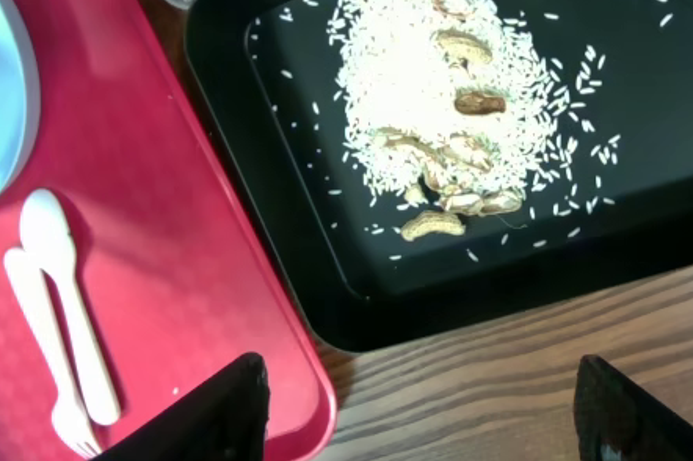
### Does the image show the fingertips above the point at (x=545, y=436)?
Yes.

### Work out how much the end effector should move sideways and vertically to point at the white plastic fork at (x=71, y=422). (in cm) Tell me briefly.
That's 23.2 cm to the left and 20.6 cm down.

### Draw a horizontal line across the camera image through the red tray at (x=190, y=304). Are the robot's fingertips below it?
Yes.

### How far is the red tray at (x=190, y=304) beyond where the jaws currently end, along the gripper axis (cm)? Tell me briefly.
Roughly 17.6 cm.

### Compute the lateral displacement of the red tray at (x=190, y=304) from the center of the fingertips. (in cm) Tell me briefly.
13.9 cm to the left, more or less.

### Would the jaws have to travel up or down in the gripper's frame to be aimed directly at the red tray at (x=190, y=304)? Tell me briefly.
Shift down.

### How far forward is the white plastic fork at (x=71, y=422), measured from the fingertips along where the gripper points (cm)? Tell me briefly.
About 16.6 cm along the axis.

